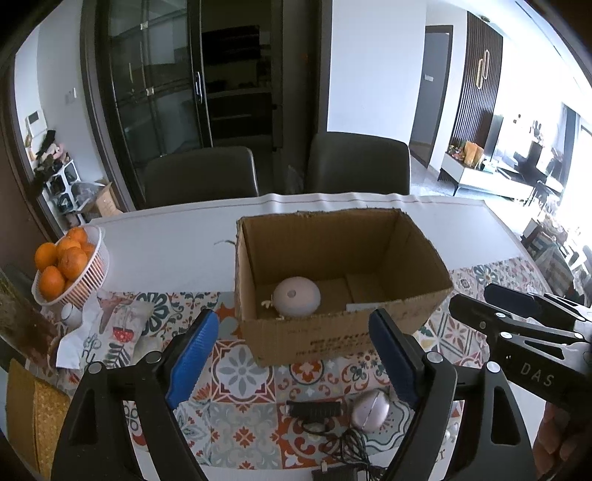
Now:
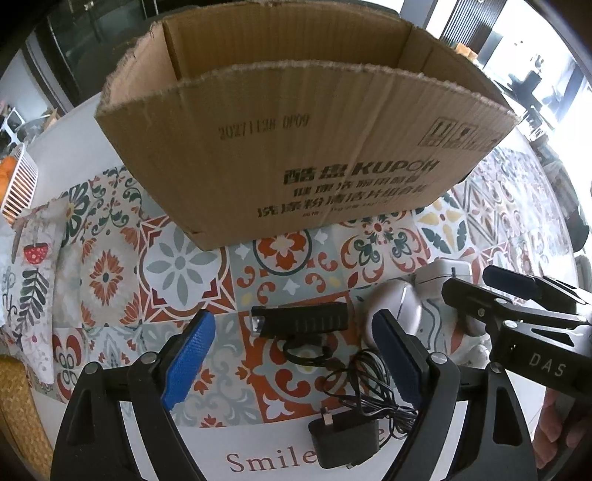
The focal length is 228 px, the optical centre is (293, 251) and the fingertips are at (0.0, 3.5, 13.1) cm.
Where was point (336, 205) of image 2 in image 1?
[338, 349]
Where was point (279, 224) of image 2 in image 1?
[306, 358]
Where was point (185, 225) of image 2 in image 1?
[258, 356]
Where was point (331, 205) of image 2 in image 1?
[335, 350]
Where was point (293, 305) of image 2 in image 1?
[310, 401]
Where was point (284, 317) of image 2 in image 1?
[304, 407]
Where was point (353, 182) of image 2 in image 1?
[345, 341]
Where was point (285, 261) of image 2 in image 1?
[307, 377]
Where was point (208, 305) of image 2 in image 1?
[258, 397]
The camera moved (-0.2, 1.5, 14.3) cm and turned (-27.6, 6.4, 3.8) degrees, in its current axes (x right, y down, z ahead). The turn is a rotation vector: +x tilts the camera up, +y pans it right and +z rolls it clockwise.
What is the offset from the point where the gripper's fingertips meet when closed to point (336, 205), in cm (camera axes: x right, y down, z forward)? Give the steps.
Same point in image 1: (338, 349)
Lens distortion: too large to triangulate
Depth ≈ 15.6 cm
Right of the camera = (x - centre x) · depth / focal length = (336 - 293) · 15.6 / 228 = 2.9 cm
Down from the camera = (y - centre y) · depth / focal length = (205 - 251) · 15.6 / 228 = -3.1 cm
From the fingertips = (right, down, depth) - fingertips = (2.9, -3.1, 15.6) - (0.0, 3.5, 13.1) = (2.9, -6.6, 2.5) cm
Between the fingers? no
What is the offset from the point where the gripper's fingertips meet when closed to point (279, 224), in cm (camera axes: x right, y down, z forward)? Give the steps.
Same point in image 1: (306, 358)
Lens distortion: too large to triangulate
Depth ≈ 16.5 cm
Right of the camera = (x - centre x) · depth / focal length = (279 - 293) · 16.5 / 228 = -1.0 cm
Down from the camera = (y - centre y) · depth / focal length = (224 - 251) · 16.5 / 228 = -2.0 cm
From the fingertips = (right, down, depth) - fingertips = (-1.0, -2.0, 16.5) - (0.0, 3.5, 13.1) = (-1.0, -5.5, 3.4) cm
Between the fingers? no
